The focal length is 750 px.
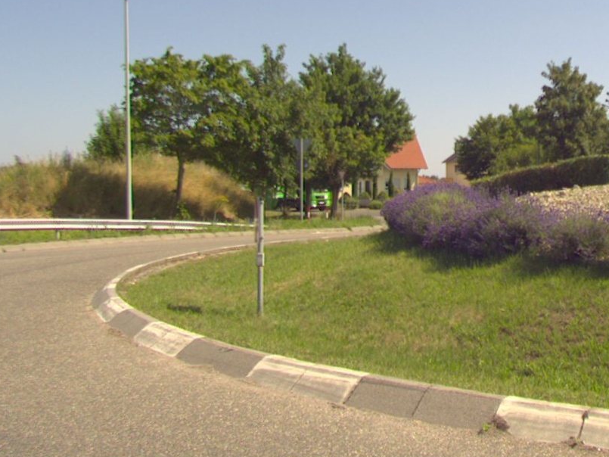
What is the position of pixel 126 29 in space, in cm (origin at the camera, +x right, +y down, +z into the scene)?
(-571, -643, 2614)

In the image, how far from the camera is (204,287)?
40.4 ft

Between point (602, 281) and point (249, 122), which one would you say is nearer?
point (602, 281)

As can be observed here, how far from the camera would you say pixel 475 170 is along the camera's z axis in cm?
6773

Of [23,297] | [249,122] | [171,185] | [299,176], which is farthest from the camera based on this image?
[171,185]

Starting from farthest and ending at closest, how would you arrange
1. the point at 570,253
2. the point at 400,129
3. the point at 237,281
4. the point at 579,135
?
the point at 579,135 > the point at 400,129 > the point at 237,281 > the point at 570,253

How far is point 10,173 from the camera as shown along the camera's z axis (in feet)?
116

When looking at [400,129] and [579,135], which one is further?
[579,135]

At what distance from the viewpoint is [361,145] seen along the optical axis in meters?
39.9

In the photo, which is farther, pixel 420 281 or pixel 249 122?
pixel 249 122

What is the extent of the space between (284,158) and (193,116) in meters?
5.24

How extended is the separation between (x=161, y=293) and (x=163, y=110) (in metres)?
23.8

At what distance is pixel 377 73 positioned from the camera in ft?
146

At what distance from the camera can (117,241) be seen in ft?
81.3

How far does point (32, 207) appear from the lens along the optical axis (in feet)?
110

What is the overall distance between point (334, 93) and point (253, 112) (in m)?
11.1

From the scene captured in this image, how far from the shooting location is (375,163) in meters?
40.9

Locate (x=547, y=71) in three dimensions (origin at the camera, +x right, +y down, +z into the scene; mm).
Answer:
(17890, -11252, 53257)

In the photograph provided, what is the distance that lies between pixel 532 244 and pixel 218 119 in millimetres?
25703

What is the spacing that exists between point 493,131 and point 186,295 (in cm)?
5802

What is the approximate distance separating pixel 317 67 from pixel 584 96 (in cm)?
1875

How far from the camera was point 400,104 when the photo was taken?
149 feet

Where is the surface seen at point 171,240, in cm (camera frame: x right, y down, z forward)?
(-415, 33, 2597)
